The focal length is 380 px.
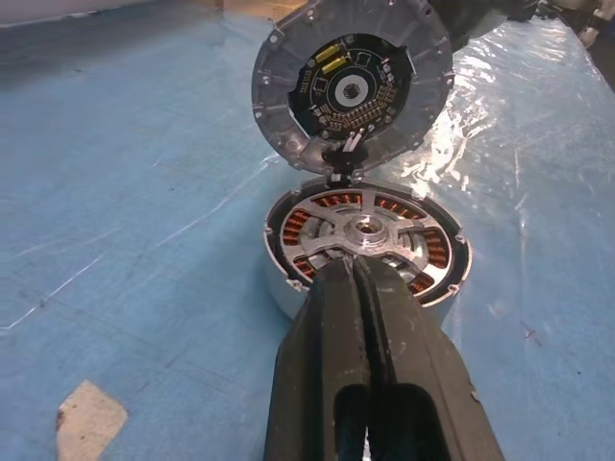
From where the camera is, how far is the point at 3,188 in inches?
9.04

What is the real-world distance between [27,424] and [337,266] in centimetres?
12.9

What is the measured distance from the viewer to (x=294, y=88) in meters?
0.164

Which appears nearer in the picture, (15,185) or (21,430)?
(21,430)

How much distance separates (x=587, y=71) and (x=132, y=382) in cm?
69.4

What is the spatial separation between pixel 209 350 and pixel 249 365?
18mm

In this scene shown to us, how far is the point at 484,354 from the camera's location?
0.163m

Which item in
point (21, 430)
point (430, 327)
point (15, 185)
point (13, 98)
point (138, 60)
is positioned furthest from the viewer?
point (138, 60)

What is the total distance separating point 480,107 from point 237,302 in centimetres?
34.9

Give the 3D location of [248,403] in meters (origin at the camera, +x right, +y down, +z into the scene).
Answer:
(-0.023, 0.064, 0.142)

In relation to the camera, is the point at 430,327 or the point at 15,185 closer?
the point at 430,327

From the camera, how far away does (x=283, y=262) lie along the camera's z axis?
152 millimetres

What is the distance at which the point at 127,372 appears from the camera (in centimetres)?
14.8

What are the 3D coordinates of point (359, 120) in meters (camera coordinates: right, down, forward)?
(0.024, -0.053, 0.177)

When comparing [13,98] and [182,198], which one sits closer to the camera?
[182,198]

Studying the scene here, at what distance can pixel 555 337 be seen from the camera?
6.84 inches

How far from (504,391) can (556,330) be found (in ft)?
0.164

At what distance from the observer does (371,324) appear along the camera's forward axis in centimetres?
7.1

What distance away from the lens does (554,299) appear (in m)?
0.193

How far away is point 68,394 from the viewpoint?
14.0cm

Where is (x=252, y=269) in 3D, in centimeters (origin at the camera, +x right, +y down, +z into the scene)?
(-2.9, 1.8, 19.5)

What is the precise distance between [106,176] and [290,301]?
0.170 m

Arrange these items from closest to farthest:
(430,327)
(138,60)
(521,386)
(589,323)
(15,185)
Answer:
(430,327) → (521,386) → (589,323) → (15,185) → (138,60)
